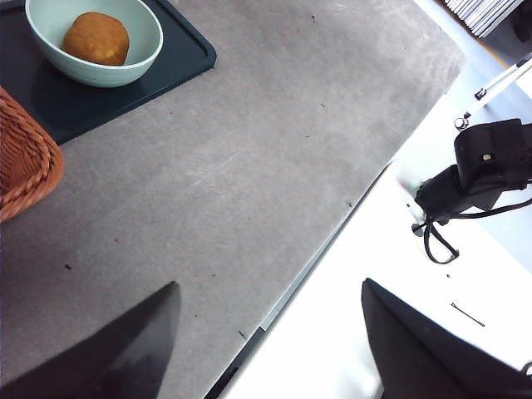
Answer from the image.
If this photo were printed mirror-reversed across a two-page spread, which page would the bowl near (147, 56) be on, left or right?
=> right
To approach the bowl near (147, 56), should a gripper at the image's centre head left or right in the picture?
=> left
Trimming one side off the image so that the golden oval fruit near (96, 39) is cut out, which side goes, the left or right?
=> left
